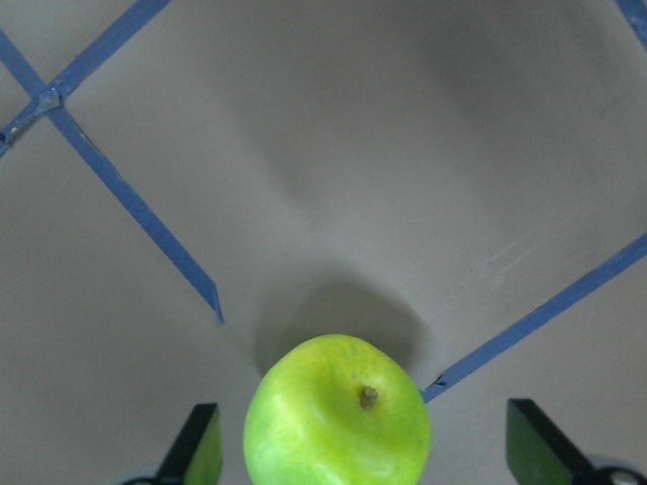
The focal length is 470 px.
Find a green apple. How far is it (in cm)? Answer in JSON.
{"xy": [338, 416], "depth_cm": 19.5}
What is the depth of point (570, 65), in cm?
21.6
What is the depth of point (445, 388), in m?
0.25
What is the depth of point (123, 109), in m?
0.23
